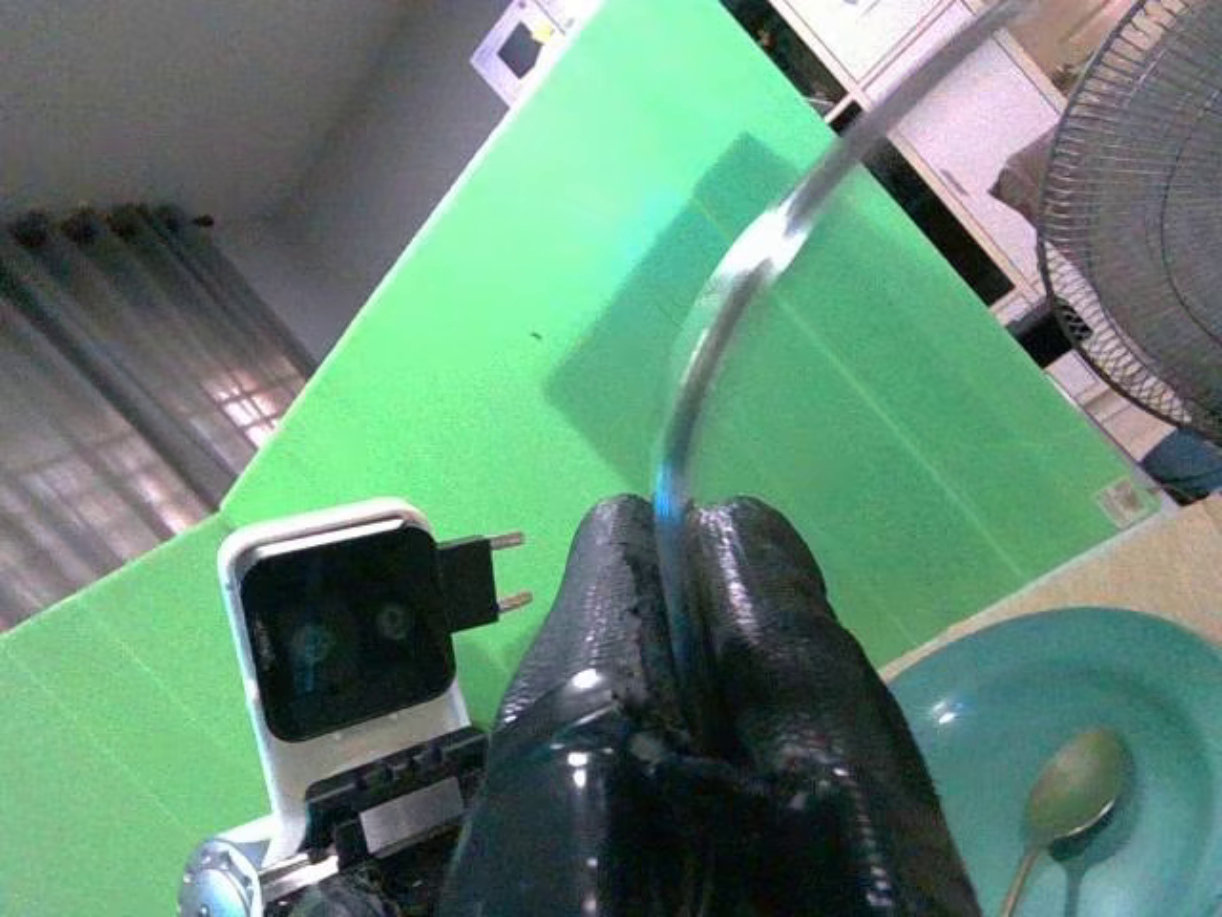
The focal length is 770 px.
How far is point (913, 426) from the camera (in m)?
0.501
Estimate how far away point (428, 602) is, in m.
0.190
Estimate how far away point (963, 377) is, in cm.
48.0
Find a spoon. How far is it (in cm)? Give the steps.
Position in the image: (1060, 791)
Edge pixels: (1029, 796), (1073, 838)
Size in the image = sqrt((1073 - 1029)^2 + (838 - 796)^2) = 61 px
Real size ≈ 2.7 cm
Depth = focal length * real size / size in the image = 770 * 2.7 / 61 = 34.1 cm
